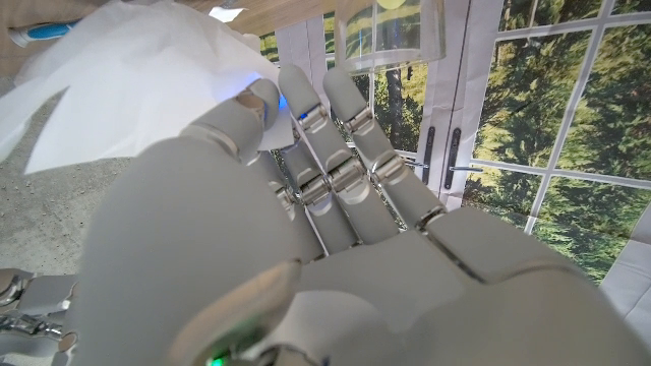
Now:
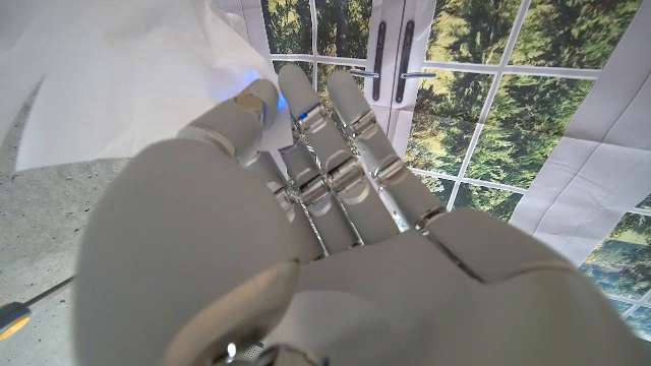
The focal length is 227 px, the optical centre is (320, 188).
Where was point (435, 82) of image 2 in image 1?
[483, 176]
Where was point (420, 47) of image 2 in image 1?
[467, 148]
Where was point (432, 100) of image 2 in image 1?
[481, 190]
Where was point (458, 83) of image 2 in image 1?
[505, 179]
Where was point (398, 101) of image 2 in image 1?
[446, 187]
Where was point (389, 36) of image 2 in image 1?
[437, 137]
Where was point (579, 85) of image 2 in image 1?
[638, 193]
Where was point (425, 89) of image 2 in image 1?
[473, 181]
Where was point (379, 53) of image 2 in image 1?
[429, 149]
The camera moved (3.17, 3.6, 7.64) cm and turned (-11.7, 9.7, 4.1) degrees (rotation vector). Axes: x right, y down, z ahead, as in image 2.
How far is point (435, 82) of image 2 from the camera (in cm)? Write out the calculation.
Same point in image 1: (483, 176)
Lens distortion: small, but non-square pixels can throw off triangulation
Depth by eye ~ 40.6 cm
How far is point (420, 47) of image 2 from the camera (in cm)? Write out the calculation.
Same point in image 1: (467, 148)
Lens distortion: small, but non-square pixels can throw off triangulation
Depth by eye ~ 38.4 cm
